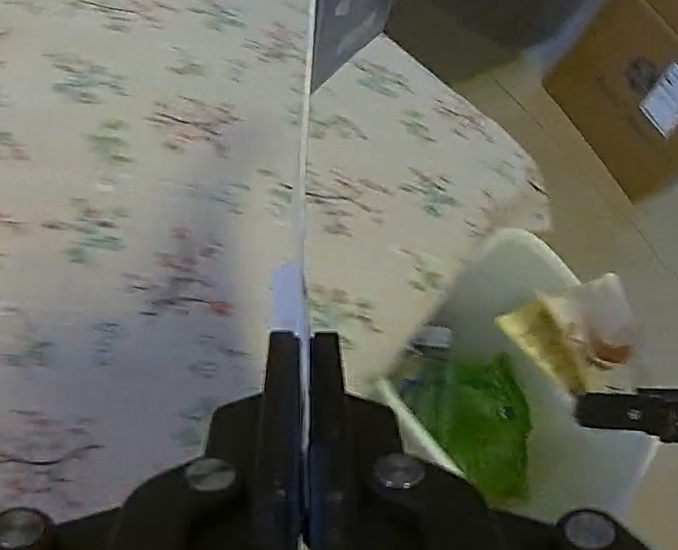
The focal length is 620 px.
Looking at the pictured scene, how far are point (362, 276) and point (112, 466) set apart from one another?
167 mm

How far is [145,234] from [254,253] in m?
0.06

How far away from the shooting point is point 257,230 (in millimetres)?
324

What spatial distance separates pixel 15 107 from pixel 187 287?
14.5 cm

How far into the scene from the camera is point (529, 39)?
113.5 centimetres

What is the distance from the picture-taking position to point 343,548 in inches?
2.98

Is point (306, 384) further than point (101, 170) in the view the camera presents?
No

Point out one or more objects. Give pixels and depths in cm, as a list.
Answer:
- pouch (570,333): 35.7 cm
- green wrapper (480,418): 54.4 cm
- bin (505,268): 50.8 cm

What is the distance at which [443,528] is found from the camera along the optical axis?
74mm

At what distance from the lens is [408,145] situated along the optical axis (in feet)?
1.36

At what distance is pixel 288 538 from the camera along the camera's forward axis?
0.251 feet

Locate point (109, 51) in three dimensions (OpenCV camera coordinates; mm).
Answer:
(-145, -139, 351)

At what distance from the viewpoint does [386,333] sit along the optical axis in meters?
0.32

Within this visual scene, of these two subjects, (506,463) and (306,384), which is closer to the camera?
(306,384)

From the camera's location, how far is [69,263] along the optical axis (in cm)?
26.9

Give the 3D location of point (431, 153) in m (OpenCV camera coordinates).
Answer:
(0.065, -0.084, 0.420)

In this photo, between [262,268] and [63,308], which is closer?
[63,308]

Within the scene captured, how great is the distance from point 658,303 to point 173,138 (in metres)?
0.94
